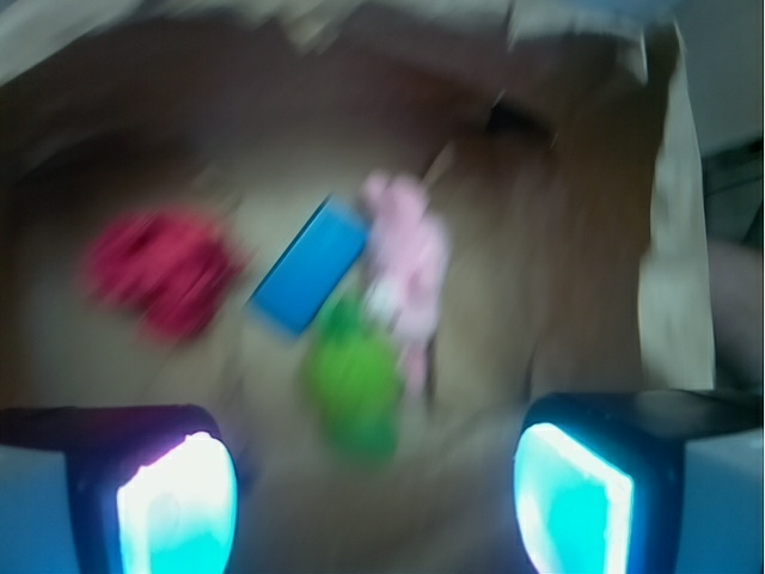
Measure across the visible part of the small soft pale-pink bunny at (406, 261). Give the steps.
Physical span ≈ 11.6 cm
Opposite edges: (405, 176), (410, 390)
Span in the image = √((410 - 405)² + (390 - 176)²) = 214 px
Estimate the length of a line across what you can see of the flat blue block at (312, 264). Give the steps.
Physical span ≈ 3.0 cm
Opposite edges: (288, 247), (338, 284)
Span in the image = √((338 - 288)² + (284 - 247)²) = 62 px
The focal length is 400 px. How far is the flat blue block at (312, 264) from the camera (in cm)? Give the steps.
Distance from the camera = focal length × physical span / span in the image = 400 × 3.0 / 62 = 19.4 cm
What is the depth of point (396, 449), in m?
0.20
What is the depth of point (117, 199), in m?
0.20
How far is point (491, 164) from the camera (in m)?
0.22
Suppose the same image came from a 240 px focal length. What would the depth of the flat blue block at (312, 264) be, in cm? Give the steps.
Distance from the camera = focal length × physical span / span in the image = 240 × 3.0 / 62 = 11.6 cm
